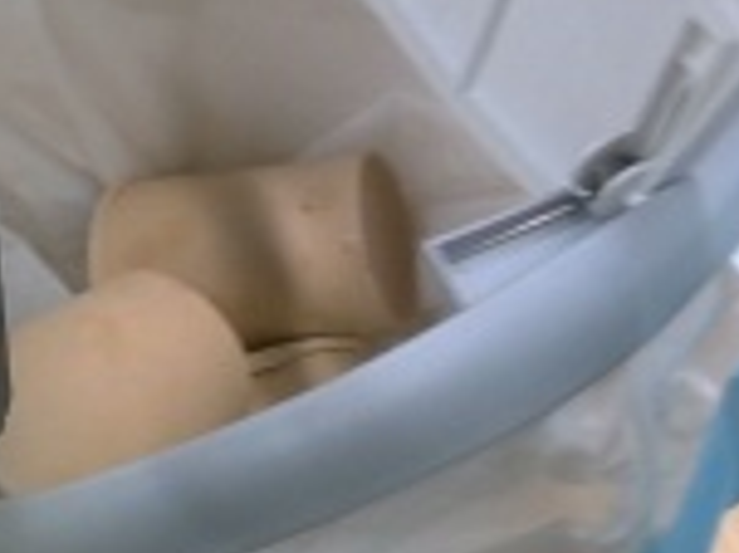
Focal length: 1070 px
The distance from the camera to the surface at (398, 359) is 13 centimetres.
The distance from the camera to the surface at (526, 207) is 14 centimetres.
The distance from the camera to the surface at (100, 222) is 32 centimetres.
